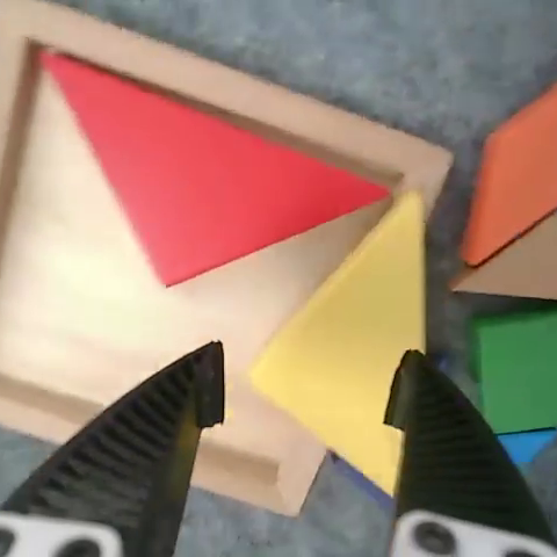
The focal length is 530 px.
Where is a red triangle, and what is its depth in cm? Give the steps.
Pixel: (205, 174)
Endpoints: (153, 269), (217, 117)
Size in pixels = sqrt((217 - 153)**2 + (269 - 117)**2) = 165 px
True size ~ 4.6 cm
Distance = focal length * true size / size in pixels = 530 * 4.6 / 165 = 14.8 cm
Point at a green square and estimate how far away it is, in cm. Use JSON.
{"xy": [536, 366], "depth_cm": 15.4}
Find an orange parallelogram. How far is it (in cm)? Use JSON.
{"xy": [542, 163], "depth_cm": 14.0}
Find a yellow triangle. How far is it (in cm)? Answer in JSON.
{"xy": [351, 337], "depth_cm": 14.3}
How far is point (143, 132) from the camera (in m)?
0.141
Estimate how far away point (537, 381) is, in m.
0.155
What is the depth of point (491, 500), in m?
0.081
